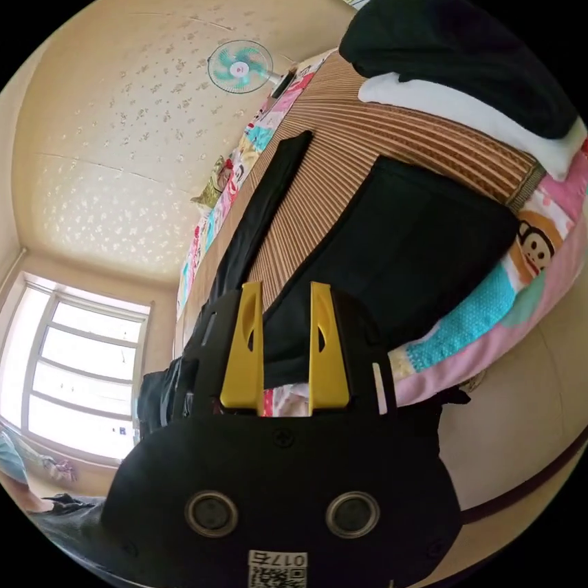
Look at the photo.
- Could you tell me how far apart the point at (177, 134) and the point at (210, 224) really are in millimeters? Reply in plain English.
- The real-world distance between the point at (177, 134) and the point at (210, 224) is approximately 849 millimeters.
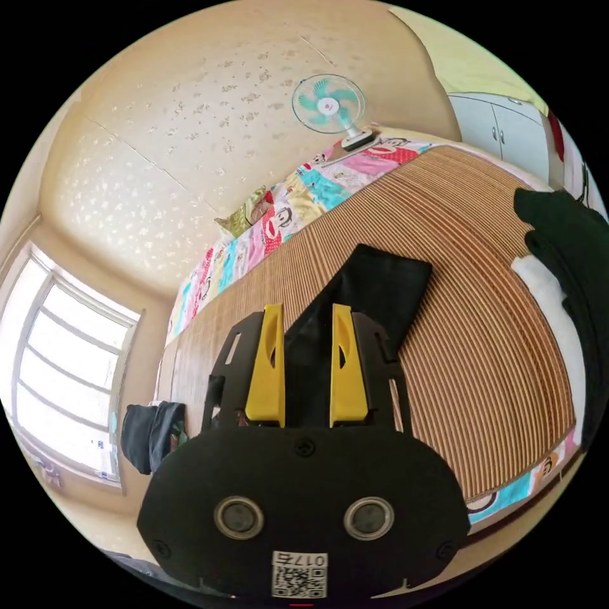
- Could you tell me how far apart the point at (420, 368) and the point at (313, 180) really are in millimeters? Reply in plain English.
- The real-world distance between the point at (420, 368) and the point at (313, 180) is approximately 1029 millimeters.
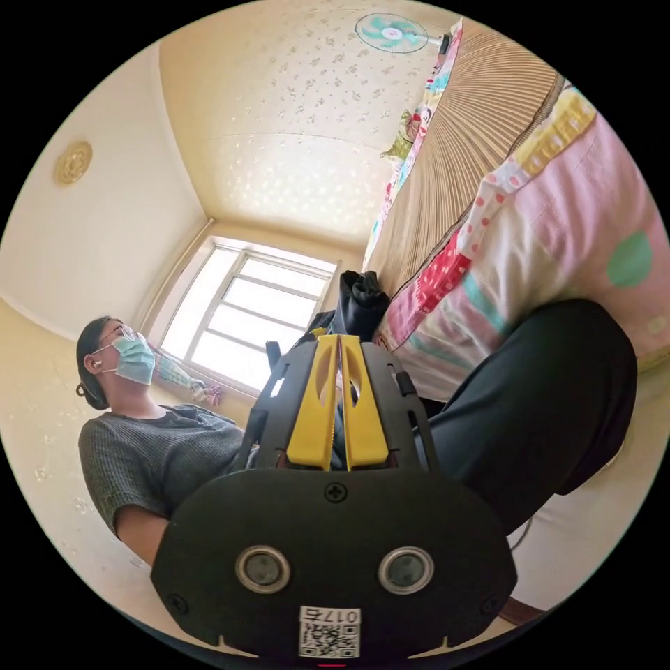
- Could you tell me how far apart the point at (228, 308) and the point at (305, 277) really are in millimeters? Reply in plain English.
- The real-world distance between the point at (228, 308) and the point at (305, 277) is approximately 1120 millimeters.
